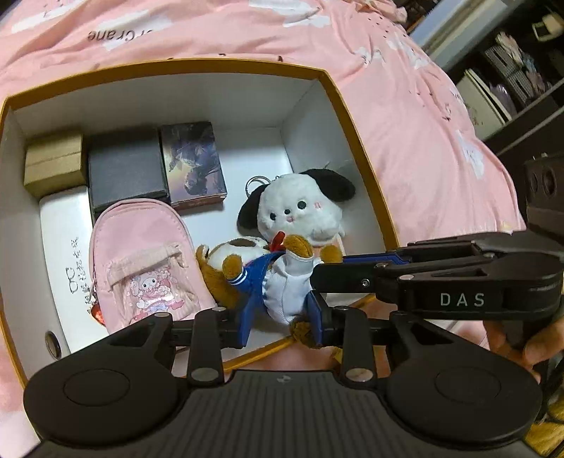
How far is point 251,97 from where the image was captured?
0.789 feet

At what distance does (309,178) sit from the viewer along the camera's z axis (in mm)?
236

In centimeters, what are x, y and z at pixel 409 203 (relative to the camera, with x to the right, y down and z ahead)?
(14.0, -3.7, 26.6)

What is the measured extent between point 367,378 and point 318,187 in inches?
7.57

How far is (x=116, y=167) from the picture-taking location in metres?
0.193

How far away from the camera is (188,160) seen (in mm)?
236

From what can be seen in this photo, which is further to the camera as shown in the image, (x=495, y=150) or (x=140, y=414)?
(x=495, y=150)

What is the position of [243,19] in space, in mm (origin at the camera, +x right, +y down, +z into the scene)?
(-70, -381, 343)

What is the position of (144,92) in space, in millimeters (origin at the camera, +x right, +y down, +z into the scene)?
(-115, -120, 172)

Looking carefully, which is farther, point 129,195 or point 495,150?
point 495,150

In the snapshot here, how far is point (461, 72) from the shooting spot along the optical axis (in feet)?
4.670

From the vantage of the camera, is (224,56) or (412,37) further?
(412,37)

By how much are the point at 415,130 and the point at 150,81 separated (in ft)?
1.090

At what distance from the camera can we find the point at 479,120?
143.9 cm

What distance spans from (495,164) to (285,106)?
1.754 feet

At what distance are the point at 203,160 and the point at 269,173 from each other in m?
0.081

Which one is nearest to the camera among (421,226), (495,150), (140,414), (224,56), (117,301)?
(140,414)

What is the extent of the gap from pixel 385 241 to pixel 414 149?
15.9 cm

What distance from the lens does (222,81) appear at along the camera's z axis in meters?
0.201

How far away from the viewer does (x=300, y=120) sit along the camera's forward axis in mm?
276

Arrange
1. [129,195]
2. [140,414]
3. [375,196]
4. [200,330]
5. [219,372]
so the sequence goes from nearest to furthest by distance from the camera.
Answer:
[140,414], [219,372], [200,330], [129,195], [375,196]

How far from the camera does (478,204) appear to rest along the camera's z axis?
280 mm

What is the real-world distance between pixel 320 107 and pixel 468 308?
9.09 inches
